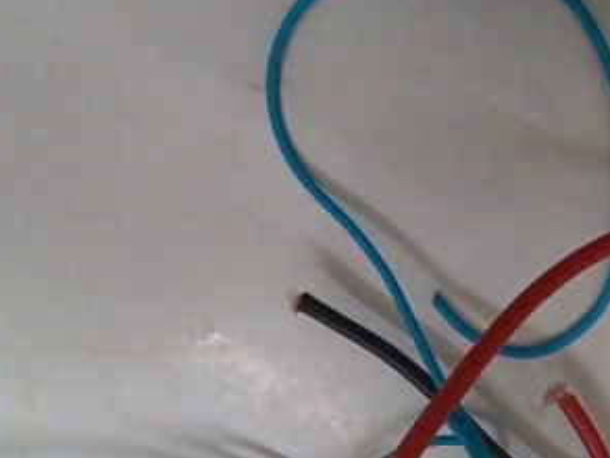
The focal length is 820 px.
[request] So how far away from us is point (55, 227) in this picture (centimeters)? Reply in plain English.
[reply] Looking through the camera, point (55, 227) is about 15.7 cm away.
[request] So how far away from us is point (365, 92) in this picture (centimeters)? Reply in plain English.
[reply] Looking through the camera, point (365, 92) is about 13.5 cm away.
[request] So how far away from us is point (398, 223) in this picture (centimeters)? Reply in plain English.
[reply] Looking through the camera, point (398, 223) is about 13.9 cm away.
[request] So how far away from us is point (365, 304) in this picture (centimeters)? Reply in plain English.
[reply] Looking through the camera, point (365, 304) is about 14.5 cm away.
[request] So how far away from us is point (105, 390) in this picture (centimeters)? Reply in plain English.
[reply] Looking through the camera, point (105, 390) is about 16.4 cm away.
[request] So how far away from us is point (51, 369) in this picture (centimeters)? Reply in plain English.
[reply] Looking through the camera, point (51, 369) is about 16.6 cm away.
